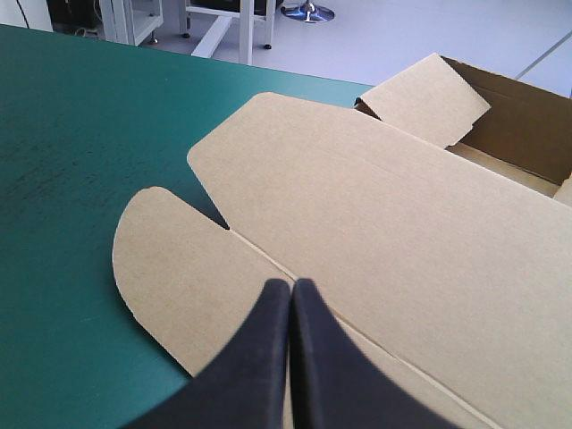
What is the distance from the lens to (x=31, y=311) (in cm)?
33.7

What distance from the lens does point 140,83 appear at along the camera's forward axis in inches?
25.72

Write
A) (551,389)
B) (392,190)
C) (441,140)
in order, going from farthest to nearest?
(441,140)
(392,190)
(551,389)

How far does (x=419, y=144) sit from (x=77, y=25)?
2361 mm

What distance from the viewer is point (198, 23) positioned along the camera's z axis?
2771mm

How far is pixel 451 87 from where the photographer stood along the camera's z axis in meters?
0.543

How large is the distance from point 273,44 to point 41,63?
2056 mm

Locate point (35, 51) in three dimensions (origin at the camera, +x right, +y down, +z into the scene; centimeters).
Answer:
(-39.3, -22.4, 70.2)

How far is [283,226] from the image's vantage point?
36.9cm

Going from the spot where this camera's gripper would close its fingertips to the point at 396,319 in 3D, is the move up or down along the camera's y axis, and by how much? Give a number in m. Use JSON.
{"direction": "down", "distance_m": 0.057}

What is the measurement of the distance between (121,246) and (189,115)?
26.1cm

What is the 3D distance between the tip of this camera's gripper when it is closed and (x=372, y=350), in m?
0.203

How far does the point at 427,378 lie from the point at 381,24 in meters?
2.988

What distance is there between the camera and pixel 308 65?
2.395 meters

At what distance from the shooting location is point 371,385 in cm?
7.2

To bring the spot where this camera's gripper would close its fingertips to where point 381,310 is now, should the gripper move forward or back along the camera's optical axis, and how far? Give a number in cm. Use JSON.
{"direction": "forward", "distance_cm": 19.6}

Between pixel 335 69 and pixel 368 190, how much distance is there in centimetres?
211.2

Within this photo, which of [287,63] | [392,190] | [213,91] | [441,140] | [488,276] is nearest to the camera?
[488,276]

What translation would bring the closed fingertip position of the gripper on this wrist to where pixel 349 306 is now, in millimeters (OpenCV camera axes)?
(45, 50, 200)

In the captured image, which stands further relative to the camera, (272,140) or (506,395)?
(272,140)

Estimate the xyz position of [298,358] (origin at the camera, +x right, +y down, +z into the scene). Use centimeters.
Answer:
(0.3, 3.3, 8.9)

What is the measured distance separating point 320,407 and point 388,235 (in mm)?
300

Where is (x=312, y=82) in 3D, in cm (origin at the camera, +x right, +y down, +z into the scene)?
(4.4, -18.0, 71.5)

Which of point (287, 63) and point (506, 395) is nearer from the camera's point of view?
point (506, 395)

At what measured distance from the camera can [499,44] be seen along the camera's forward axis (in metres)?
2.835

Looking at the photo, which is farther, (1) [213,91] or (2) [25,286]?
(1) [213,91]

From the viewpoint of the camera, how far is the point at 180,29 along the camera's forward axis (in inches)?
104.68
